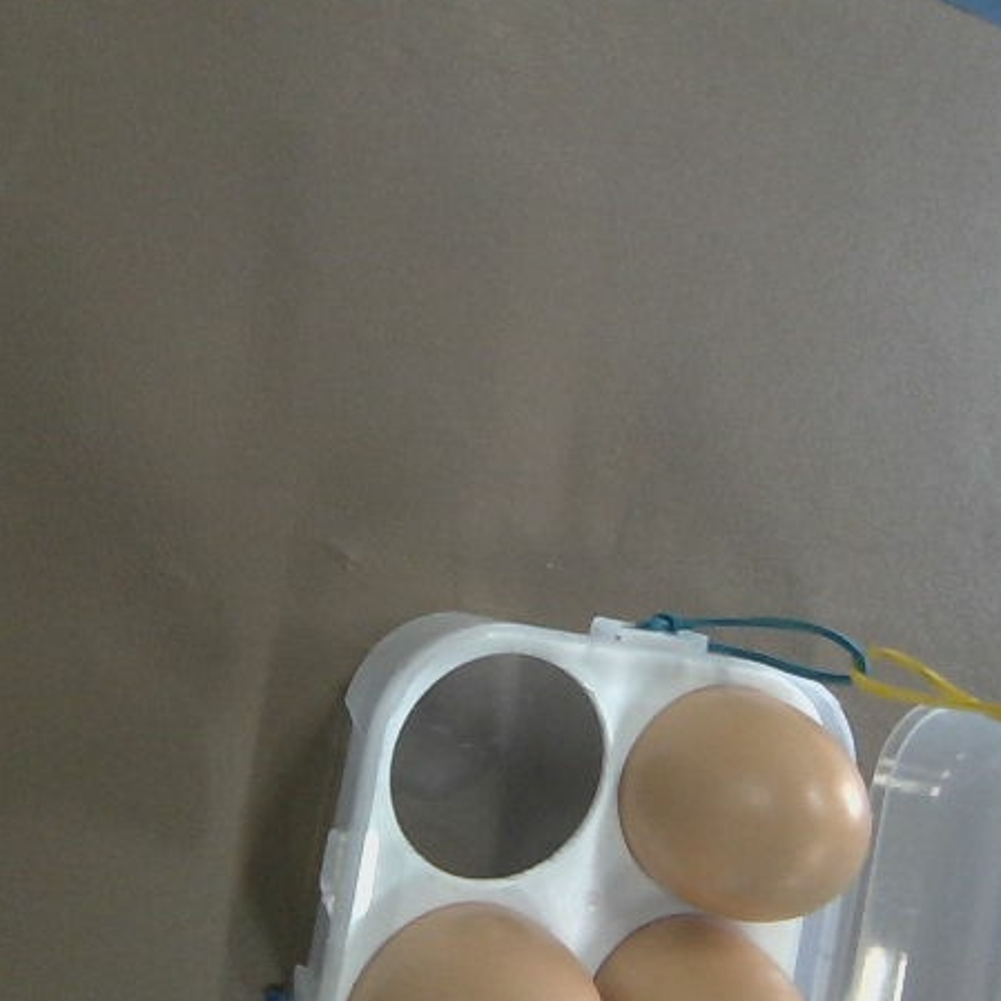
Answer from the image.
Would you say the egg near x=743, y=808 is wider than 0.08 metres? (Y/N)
N
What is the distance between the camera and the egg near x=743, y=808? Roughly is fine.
19 centimetres
